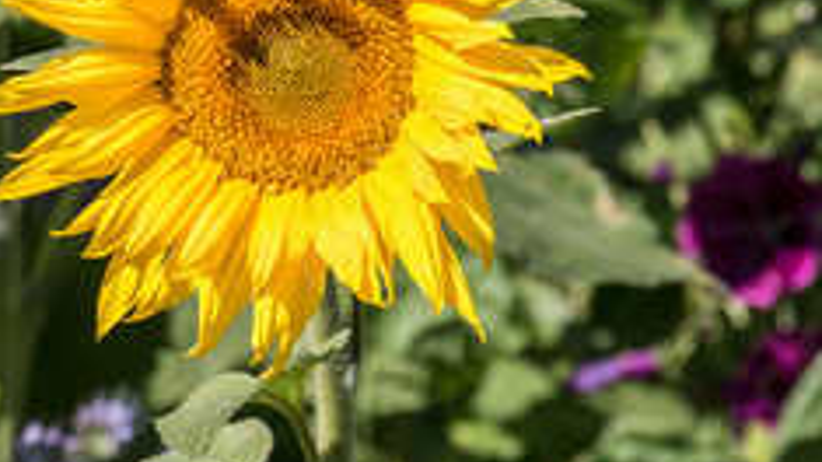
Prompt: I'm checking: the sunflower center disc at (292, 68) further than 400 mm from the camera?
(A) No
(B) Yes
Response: B

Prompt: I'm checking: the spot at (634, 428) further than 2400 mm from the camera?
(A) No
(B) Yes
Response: A

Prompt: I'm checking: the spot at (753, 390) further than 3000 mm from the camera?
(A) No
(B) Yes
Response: A

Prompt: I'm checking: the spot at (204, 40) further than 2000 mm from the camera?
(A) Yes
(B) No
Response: B

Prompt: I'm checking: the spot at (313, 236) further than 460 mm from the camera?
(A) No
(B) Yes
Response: B

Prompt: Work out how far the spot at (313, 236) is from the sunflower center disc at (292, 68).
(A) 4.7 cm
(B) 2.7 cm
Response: A

